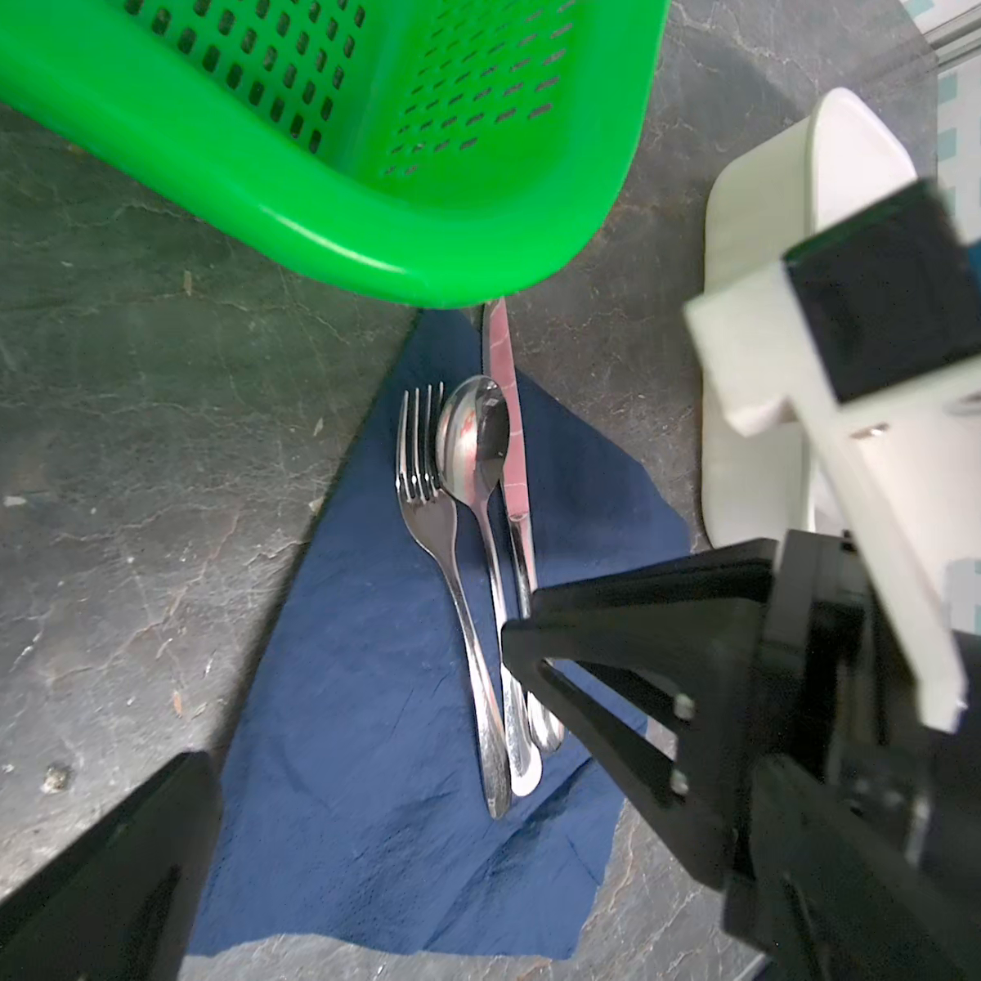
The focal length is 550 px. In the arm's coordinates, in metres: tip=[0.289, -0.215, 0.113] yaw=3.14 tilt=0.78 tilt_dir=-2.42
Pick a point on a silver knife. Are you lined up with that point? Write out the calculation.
Silver knife: at (517, 444)
Going straight down, the gripper lands at: (288, 653)
Error right in the image: about 0.093 m
Error up in the image: about 0.065 m
Image right, in the arm's axes = (cos(yaw), sin(yaw)) = (cos(3.14), sin(3.14)) = (-1.000, 0.002)
Image up, in the arm's axes = (-sin(yaw), cos(yaw)) = (-0.002, -1.000)
Move = error right * image right + error up * image up = 0.093 * (-1.000, 0.002) + 0.065 * (-0.002, -1.000) = (-0.093, -0.065) m
Target = tip + move = (0.289, -0.215) + (-0.093, -0.065) = (0.196, -0.280) m
Length of the move = sqrt((-0.093)^2 + (-0.065)^2) = 0.113 m
Lined up (within 0.02 m)? 0.113 >= 0.02, so no
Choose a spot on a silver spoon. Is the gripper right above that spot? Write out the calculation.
Silver spoon: at (473, 423)
Going straight down, the gripper lands at: (288, 653)
Error right in the image: about 0.063 m
Error up in the image: about 0.070 m
Image right, in the arm's axes = (cos(yaw), sin(yaw)) = (cos(3.14), sin(3.14)) = (-1.000, 0.002)
Image up, in the arm's axes = (-sin(yaw), cos(yaw)) = (-0.002, -1.000)
Move = error right * image right + error up * image up = 0.063 * (-1.000, 0.002) + 0.070 * (-0.002, -1.000) = (-0.063, -0.070) m
Target = tip + move = (0.289, -0.215) + (-0.063, -0.070) = (0.226, -0.285) m
Length of the move = sqrt((-0.063)^2 + (-0.070)^2) = 0.094 m
Lined up (within 0.02 m)? 0.094 >= 0.02, so no
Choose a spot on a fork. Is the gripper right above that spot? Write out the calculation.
Fork: at (418, 485)
Going straight down, the gripper lands at: (288, 653)
Error right in the image: about 0.049 m
Error up in the image: about 0.049 m
Image right, in the arm's axes = (cos(yaw), sin(yaw)) = (cos(3.14), sin(3.14)) = (-1.000, 0.002)
Image up, in the arm's axes = (-sin(yaw), cos(yaw)) = (-0.002, -1.000)
Move = error right * image right + error up * image up = 0.049 * (-1.000, 0.002) + 0.049 * (-0.002, -1.000) = (-0.049, -0.049) m
Target = tip + move = (0.289, -0.215) + (-0.049, -0.049) = (0.240, -0.264) m
Length of the move = sqrt((-0.049)^2 + (-0.049)^2) = 0.069 m
Lined up (within 0.02 m)? 0.069 >= 0.02, so no
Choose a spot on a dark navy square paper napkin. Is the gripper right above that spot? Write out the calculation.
Dark navy square paper napkin: at (365, 849)
Going straight down, the gripper lands at: (288, 653)
Error right in the image: about 0.028 m
Error up in the image: about -0.070 m
Image right, in the arm's axes = (cos(yaw), sin(yaw)) = (cos(3.14), sin(3.14)) = (-1.000, 0.002)
Image up, in the arm's axes = (-sin(yaw), cos(yaw)) = (-0.002, -1.000)
Move = error right * image right + error up * image up = 0.028 * (-1.000, 0.002) + (-0.070) * (-0.002, -1.000) = (-0.028, 0.070) m
Target = tip + move = (0.289, -0.215) + (-0.028, 0.070) = (0.261, -0.145) m
Length of the move = sqrt((-0.028)^2 + 0.070^2) = 0.075 m
Lined up (within 0.02 m)? 0.075 >= 0.02, so no
